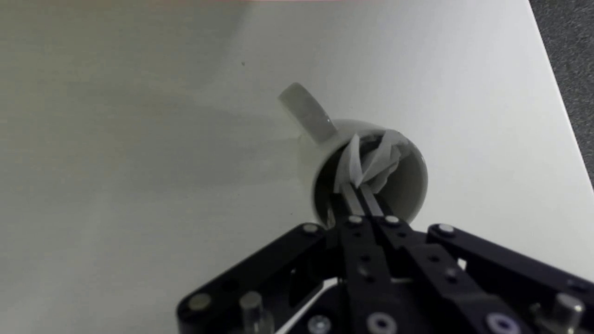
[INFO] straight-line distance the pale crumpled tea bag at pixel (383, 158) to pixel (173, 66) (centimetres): 18
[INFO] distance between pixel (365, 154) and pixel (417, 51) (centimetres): 16
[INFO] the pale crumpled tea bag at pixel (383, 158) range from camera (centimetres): 17
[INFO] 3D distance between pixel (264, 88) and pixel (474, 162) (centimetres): 21
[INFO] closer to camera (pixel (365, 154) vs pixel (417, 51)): pixel (365, 154)
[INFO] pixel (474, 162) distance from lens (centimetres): 33
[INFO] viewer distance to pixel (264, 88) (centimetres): 28
